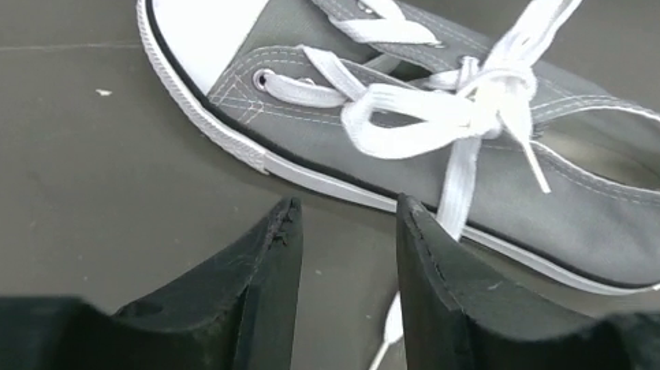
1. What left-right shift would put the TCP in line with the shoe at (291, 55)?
0.9 inches to the left
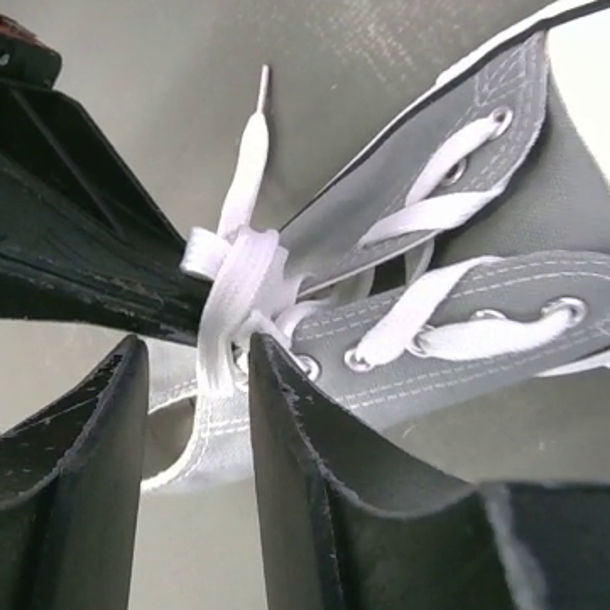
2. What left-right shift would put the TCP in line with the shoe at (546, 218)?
3.2 inches to the right
